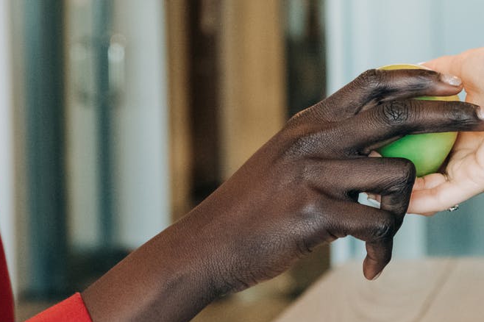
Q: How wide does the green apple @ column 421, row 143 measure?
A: 7.3 centimetres
